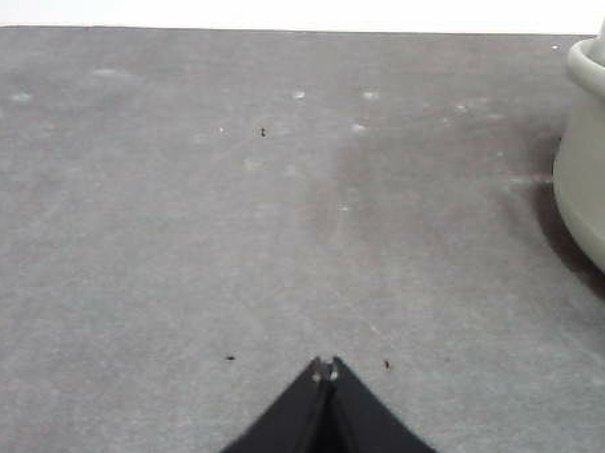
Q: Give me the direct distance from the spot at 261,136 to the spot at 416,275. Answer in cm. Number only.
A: 19.8
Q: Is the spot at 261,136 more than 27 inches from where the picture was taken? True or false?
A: false
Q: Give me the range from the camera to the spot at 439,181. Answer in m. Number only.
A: 0.416
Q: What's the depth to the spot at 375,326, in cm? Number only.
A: 29.4
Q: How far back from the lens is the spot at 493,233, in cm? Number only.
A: 36.2
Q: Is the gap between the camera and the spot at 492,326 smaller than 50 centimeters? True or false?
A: true
